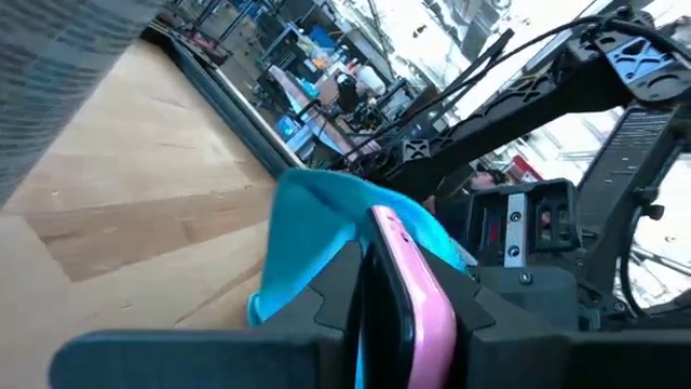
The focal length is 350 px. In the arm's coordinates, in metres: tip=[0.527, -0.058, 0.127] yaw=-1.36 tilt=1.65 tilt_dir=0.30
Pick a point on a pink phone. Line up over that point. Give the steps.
Pink phone: at (416, 303)
Spot straight below the gripper: below the image
Gap right in the image ≈ -0.006 m
Gap up in the image ≈ -0.045 m, ignoring height (the point only appears above the landing spot because of the viewpoint)
Image right, in the arm's axes = (cos(yaw), sin(yaw)) = (cos(-1.36), sin(-1.36)) = (0.209, -0.978)
Image up, in the arm's axes = (-sin(yaw), cos(yaw)) = (0.978, 0.209)
Move = gap right * image right + gap up * image up = -0.006 * (0.209, -0.978) + (-0.045) * (0.978, 0.209) = (-0.045, -0.004) m
New position = tip + move = (0.527, -0.058) + (-0.045, -0.004) = (0.482, -0.062) m
Distance to move = sqrt((-0.045)^2 + (-0.004)^2) = 0.045 m
Lined up before the move (within 0.02 m)? 0.045 >= 0.02, so no
